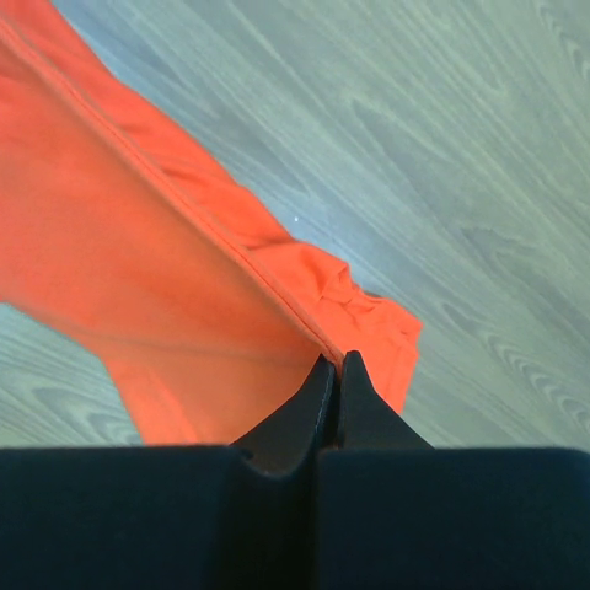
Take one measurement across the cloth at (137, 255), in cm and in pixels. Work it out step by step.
Real span: about 14.1 cm
Opposite edges: (69, 335), (217, 163)
Span in pixels = sqrt((217 - 69)^2 + (335 - 163)^2) = 227 px
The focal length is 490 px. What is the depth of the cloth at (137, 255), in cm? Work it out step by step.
Depth = focal length * real span / span in pixels = 490 * 14.1 / 227 = 30.4 cm
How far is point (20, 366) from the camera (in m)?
0.295
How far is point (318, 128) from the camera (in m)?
0.340
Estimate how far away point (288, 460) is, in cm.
7.1
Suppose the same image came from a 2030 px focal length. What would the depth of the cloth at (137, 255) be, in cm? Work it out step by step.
Depth = focal length * real span / span in pixels = 2030 * 14.1 / 227 = 126.1 cm
